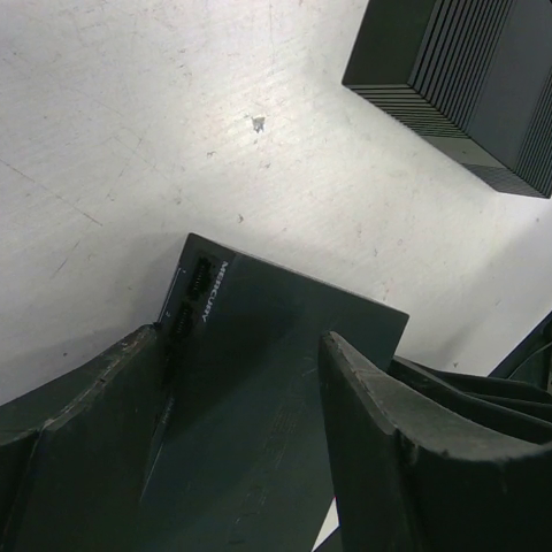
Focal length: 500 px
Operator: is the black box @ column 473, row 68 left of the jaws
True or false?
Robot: false
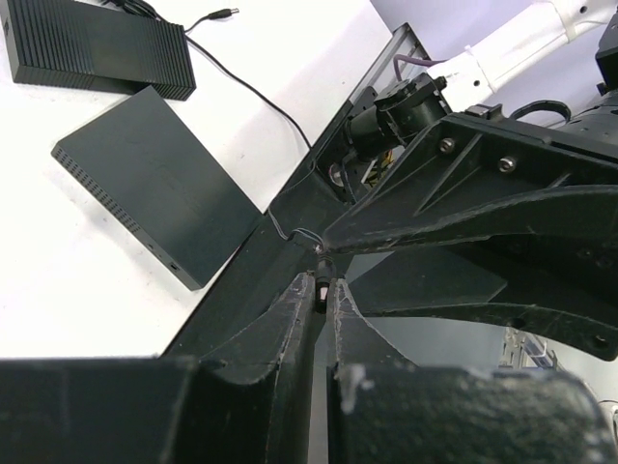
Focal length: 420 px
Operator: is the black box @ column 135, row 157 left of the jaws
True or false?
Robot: true
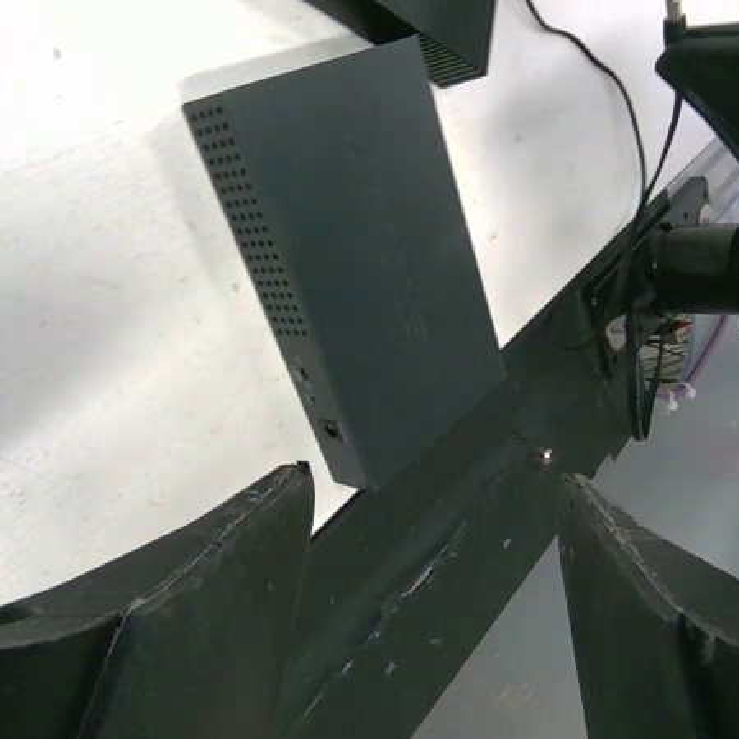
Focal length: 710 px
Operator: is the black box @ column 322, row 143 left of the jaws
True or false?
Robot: true
